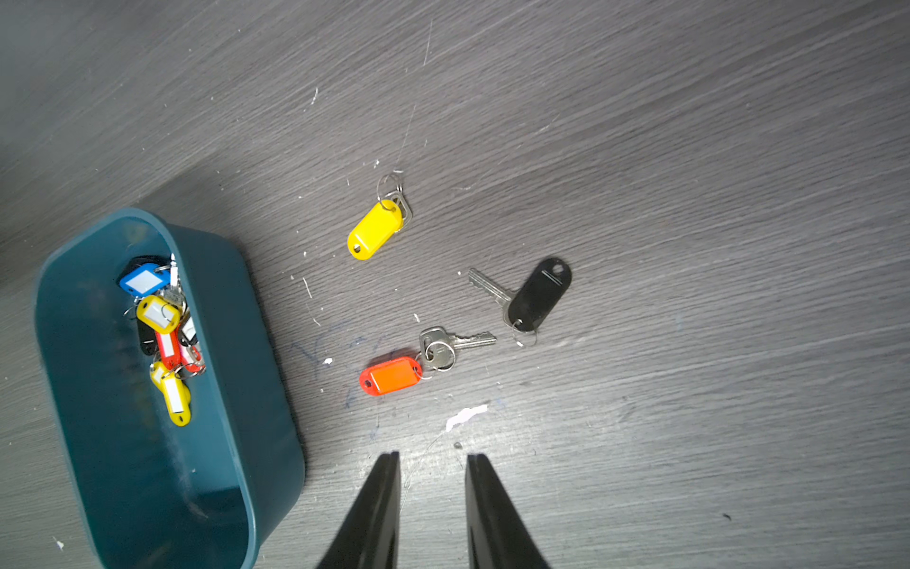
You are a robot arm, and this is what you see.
The correct sideways move for the gripper to avoid the black-fob key at 539,296 is to the left.
The correct sideways move for the gripper to line up with the yellow-tagged key at 374,228 is to the left.
